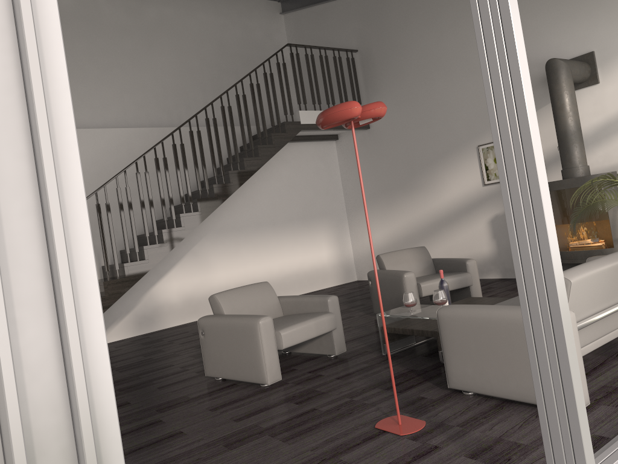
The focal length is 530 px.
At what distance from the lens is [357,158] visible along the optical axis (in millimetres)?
2989

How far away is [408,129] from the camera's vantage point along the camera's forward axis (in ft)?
28.6

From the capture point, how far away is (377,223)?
952 cm

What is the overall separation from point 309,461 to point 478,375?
112 cm

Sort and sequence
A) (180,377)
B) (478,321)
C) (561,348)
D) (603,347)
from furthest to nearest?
(180,377), (603,347), (478,321), (561,348)

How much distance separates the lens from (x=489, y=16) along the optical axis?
193 cm

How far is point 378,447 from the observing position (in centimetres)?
273

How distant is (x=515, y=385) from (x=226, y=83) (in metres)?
8.35

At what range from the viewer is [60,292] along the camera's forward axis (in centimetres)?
88

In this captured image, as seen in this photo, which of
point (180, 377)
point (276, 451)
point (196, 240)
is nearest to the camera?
point (276, 451)

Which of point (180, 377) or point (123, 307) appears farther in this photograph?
point (123, 307)

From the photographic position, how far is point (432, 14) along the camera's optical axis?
26.5ft

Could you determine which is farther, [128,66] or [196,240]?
[128,66]

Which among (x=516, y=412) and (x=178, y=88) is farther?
(x=178, y=88)

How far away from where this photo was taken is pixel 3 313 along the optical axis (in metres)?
0.82

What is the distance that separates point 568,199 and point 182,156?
485cm

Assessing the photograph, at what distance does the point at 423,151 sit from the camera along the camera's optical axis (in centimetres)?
850

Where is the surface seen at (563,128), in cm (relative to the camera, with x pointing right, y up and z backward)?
(286, 93, -602)

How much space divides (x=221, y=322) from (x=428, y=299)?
333 cm

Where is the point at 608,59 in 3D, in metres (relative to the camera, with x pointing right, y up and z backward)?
(3.46, 1.75, -6.18)

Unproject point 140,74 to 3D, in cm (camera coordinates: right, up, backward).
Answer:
(-288, 233, -913)

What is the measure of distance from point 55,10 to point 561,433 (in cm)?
200

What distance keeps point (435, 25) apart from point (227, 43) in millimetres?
4099
